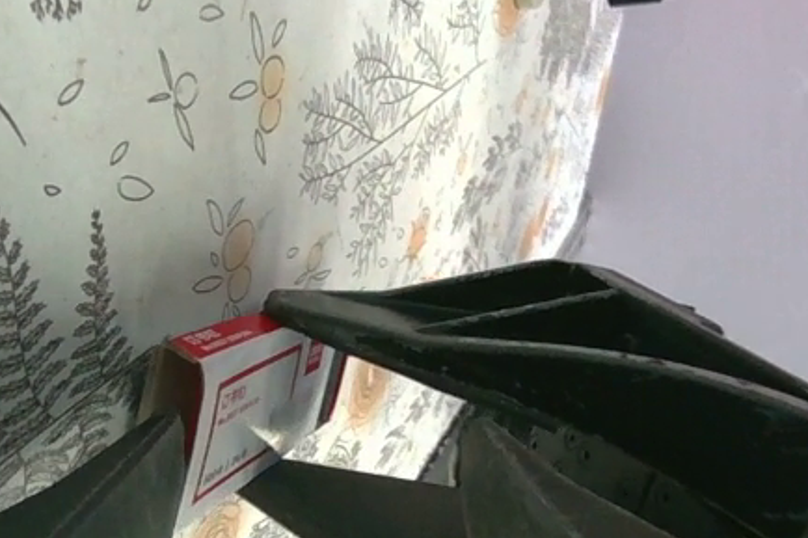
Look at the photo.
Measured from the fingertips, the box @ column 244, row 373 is 0.027 metres away.
